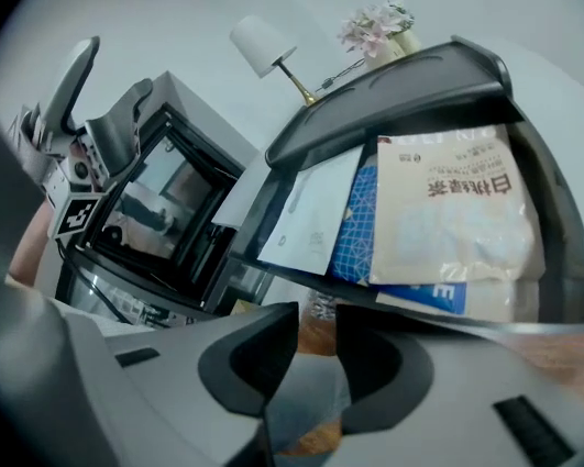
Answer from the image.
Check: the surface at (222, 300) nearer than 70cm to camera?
No.
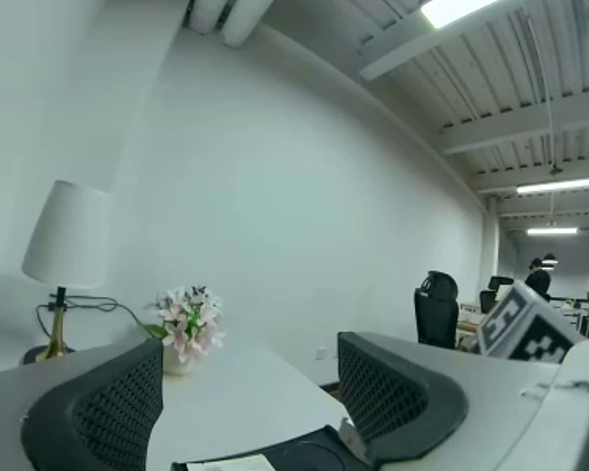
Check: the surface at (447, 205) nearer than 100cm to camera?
No.
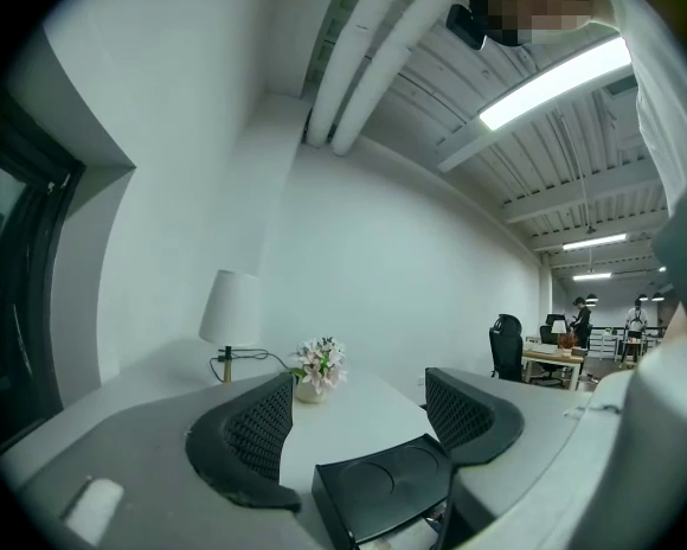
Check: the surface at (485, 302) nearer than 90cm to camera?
No.
